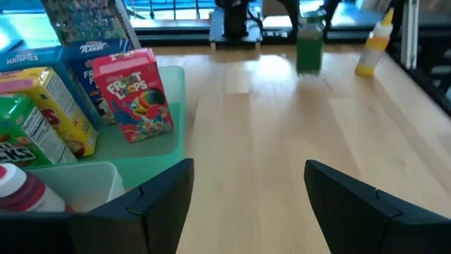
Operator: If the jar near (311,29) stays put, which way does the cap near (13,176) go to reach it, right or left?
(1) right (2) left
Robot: 1
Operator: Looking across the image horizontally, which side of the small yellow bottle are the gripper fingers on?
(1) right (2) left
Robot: 2
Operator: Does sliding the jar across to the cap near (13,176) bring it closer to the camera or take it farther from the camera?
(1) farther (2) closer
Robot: 2
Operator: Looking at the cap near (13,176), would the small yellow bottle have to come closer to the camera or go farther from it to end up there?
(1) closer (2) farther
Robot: 1
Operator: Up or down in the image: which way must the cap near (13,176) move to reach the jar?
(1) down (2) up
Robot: 2
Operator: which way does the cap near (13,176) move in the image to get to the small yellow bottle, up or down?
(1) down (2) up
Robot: 2
